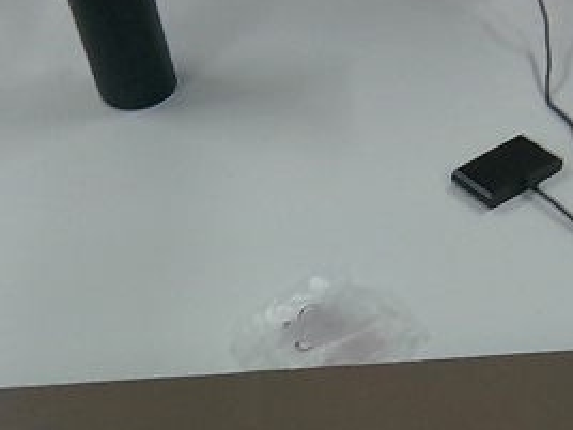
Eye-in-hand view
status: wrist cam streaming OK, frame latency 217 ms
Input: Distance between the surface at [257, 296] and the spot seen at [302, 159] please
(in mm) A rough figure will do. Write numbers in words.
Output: One hundred fifty millimetres.
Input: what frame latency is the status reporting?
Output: The reported frame latency is 217 ms.
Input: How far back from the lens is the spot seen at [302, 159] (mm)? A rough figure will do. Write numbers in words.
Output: Seven hundred seventy-four millimetres.
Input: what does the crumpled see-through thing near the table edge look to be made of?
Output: Thin clear plastic
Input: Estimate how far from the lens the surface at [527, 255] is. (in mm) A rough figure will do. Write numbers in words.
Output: Six hundred fifty-four millimetres.
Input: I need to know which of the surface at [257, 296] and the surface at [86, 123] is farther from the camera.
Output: The surface at [86, 123].
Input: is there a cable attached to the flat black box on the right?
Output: Yes, a thin dark one.
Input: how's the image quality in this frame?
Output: It's a bit soft and low-resolution, with dull lighting.
